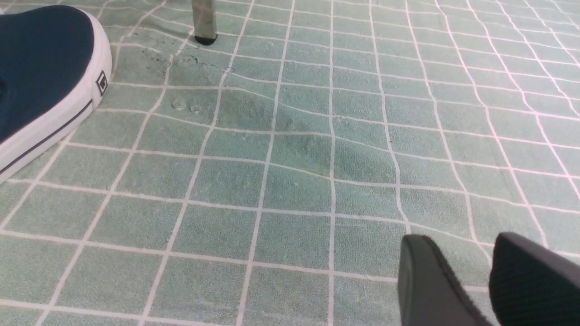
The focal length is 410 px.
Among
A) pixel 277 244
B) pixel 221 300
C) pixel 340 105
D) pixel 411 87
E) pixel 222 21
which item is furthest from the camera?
pixel 222 21

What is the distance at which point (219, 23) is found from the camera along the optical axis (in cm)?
43.0

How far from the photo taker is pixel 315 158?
30.2cm

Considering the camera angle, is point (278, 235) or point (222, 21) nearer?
point (278, 235)

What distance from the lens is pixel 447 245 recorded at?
261mm

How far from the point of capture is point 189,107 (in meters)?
0.32

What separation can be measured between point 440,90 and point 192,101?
0.23 meters

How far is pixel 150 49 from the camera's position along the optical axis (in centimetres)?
37.1

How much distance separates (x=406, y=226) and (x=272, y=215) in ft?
0.29

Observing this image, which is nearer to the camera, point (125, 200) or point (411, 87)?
point (125, 200)

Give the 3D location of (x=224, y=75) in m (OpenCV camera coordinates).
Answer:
(-0.065, -0.083, 0.359)

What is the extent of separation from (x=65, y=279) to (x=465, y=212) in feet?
0.81

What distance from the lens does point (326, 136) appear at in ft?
1.05

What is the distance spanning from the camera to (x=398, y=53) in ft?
1.42

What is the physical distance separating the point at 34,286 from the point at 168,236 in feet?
0.23

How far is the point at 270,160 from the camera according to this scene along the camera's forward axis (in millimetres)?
295

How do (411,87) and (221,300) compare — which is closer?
(221,300)

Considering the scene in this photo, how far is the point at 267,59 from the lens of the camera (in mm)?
392

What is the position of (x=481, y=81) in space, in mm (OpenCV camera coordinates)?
(183, -90, 414)

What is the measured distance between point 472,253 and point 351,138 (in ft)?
0.40

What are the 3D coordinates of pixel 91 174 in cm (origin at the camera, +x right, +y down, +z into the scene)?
(-13.3, 0.3, 26.6)

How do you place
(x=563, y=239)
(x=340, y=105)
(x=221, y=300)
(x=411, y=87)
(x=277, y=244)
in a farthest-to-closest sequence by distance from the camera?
(x=411, y=87) → (x=340, y=105) → (x=563, y=239) → (x=277, y=244) → (x=221, y=300)

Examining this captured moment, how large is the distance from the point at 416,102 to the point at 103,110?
0.855ft
